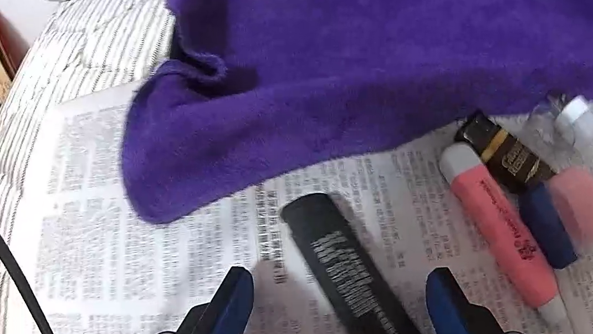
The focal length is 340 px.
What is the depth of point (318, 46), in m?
0.18
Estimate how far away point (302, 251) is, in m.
0.13
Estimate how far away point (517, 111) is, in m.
0.16
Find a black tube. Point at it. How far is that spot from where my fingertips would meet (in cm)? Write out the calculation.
Where the fingertips would meet: pixel (339, 275), depth ~ 13.1 cm
Black tube: pixel (358, 291), depth ~ 11.6 cm
Ahead = object depth - fingertip depth = 11.6 - 13.1 = -1.5 cm
Right of the fingertips ~ 0.7 cm
Down from the fingertips ~ 0.2 cm
Distance = sqrt(ahead**2 + right**2 + down**2) = sqrt((-1.5)**2 + 0.7**2 + 0.2**2) = 1.7 cm
